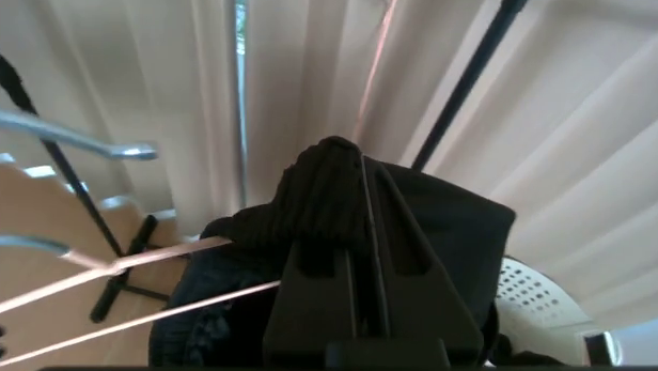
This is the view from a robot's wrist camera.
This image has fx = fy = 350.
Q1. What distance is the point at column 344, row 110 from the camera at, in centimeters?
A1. 74.3 centimeters

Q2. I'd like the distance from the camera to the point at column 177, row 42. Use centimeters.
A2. 70.1 centimeters

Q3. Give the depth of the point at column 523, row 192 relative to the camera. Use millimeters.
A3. 811 millimeters

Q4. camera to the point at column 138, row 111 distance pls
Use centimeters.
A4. 89.1 centimeters

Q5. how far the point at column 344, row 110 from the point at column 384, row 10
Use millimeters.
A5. 234 millimeters

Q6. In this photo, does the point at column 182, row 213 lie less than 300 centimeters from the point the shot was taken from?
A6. yes

